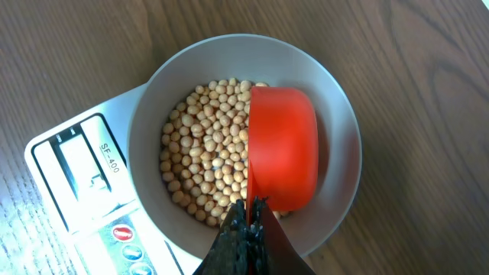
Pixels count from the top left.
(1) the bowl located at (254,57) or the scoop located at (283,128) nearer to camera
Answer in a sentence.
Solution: Of the bowl located at (254,57) and the scoop located at (283,128), nearest the camera position is the scoop.
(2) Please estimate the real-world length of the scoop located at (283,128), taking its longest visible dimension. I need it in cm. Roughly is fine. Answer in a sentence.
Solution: The longest measurement of the scoop located at (283,128) is around 6 cm.
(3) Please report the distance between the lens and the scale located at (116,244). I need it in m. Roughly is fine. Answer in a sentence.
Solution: Along the camera's viewing axis, the scale located at (116,244) is 0.17 m out.
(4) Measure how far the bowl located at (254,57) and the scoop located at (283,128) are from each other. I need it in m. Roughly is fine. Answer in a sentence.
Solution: The distance from the bowl located at (254,57) to the scoop located at (283,128) is 0.06 m.
